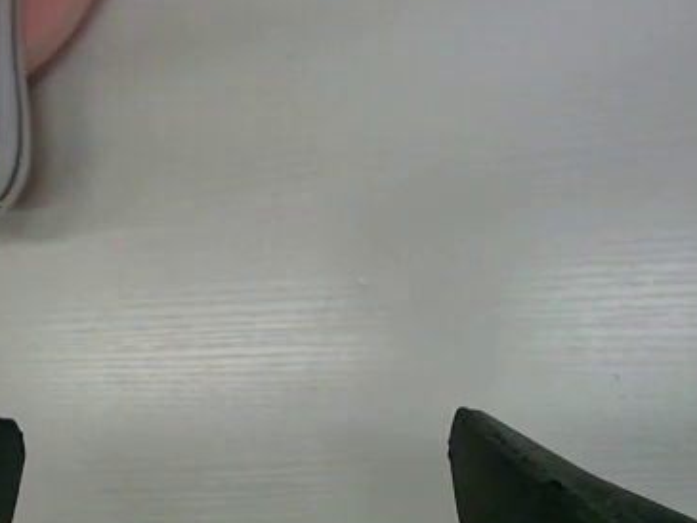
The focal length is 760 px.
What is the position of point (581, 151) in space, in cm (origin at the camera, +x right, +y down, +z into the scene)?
(8.8, -4.1, 30.7)

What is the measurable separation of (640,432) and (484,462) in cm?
18.3

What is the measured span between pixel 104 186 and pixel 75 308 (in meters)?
0.059

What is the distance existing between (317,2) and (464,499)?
25.3 cm

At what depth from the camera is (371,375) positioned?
0.310 metres

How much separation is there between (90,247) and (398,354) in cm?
15.1

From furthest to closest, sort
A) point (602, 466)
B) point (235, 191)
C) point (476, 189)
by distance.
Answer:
point (235, 191) > point (476, 189) > point (602, 466)

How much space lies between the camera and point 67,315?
0.342 metres

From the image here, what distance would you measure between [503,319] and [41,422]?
21.4 cm

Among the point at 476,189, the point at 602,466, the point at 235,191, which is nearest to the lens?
the point at 602,466

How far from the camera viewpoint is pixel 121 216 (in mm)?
343

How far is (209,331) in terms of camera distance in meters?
0.327

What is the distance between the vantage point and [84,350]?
337mm

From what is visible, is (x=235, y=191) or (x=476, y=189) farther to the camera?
(x=235, y=191)

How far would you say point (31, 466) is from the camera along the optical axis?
0.335m

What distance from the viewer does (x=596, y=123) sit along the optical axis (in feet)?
1.009

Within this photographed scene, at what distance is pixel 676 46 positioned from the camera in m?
0.306

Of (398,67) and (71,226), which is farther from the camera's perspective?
(71,226)

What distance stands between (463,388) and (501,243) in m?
0.059

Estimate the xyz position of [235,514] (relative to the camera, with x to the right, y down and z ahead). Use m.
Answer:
(-0.048, 0.109, 0.313)

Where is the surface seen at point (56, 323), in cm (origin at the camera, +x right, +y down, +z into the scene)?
(-13.8, 2.9, 34.2)

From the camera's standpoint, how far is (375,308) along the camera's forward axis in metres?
0.314

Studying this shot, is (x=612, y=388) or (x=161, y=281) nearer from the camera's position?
(x=612, y=388)
